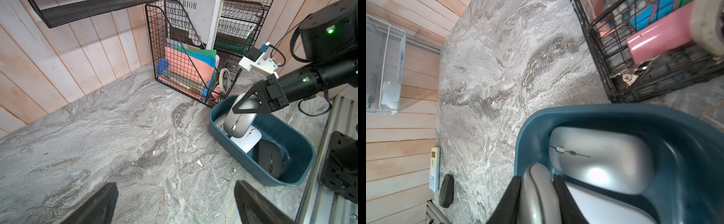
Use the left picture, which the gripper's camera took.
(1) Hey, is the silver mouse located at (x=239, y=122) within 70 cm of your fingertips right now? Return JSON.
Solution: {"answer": true}
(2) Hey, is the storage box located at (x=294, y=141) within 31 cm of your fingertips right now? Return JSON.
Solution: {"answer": false}
